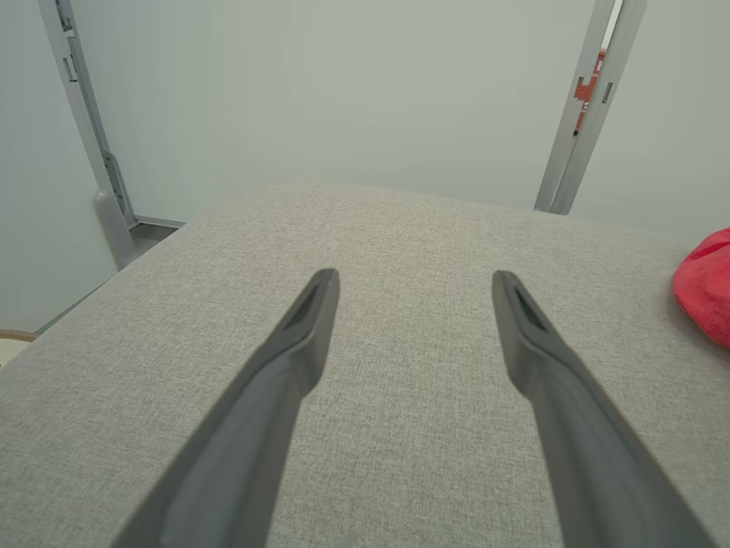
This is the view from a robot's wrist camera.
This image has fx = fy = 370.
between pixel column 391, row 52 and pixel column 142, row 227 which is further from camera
pixel column 142, row 227
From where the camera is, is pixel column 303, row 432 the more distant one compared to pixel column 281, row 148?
No
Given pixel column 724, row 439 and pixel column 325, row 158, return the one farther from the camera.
pixel column 325, row 158
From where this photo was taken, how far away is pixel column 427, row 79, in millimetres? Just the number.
658
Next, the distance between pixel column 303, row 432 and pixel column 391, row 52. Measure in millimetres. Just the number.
659
